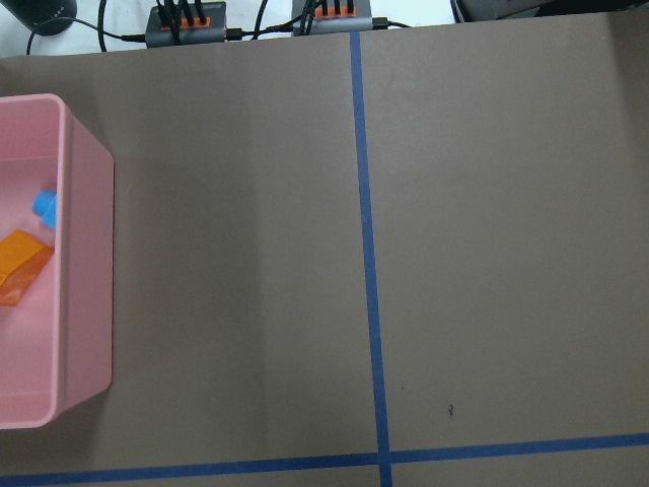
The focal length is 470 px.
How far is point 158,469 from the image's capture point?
406mm

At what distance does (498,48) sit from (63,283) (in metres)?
0.442

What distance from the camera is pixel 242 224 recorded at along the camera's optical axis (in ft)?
1.445

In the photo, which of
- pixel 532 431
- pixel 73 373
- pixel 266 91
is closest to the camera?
pixel 73 373

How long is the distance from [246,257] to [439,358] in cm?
19.7

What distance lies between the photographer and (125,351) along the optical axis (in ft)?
1.389

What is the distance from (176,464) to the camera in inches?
16.01

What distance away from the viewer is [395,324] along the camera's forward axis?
16.63 inches

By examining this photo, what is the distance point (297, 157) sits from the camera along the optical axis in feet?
1.477

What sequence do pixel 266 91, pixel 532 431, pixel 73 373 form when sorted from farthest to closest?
pixel 266 91, pixel 532 431, pixel 73 373

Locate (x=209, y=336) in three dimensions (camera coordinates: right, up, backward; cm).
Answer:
(-10.5, -8.5, -42.4)

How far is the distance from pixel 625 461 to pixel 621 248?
18.6 centimetres

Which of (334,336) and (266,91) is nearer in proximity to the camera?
(334,336)

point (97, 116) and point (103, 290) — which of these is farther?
point (97, 116)

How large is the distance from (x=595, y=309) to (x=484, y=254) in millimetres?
110

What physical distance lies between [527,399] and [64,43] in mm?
666

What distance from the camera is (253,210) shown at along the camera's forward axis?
443 mm

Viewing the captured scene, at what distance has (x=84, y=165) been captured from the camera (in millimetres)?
386

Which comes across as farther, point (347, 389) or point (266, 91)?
point (266, 91)

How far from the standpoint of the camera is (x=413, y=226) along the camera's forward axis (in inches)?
17.19

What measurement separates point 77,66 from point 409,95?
1.095 ft

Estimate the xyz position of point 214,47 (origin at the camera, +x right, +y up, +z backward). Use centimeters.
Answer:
(-11.2, 19.6, -47.1)

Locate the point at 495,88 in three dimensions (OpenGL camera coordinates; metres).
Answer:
(0.165, 0.150, -0.457)
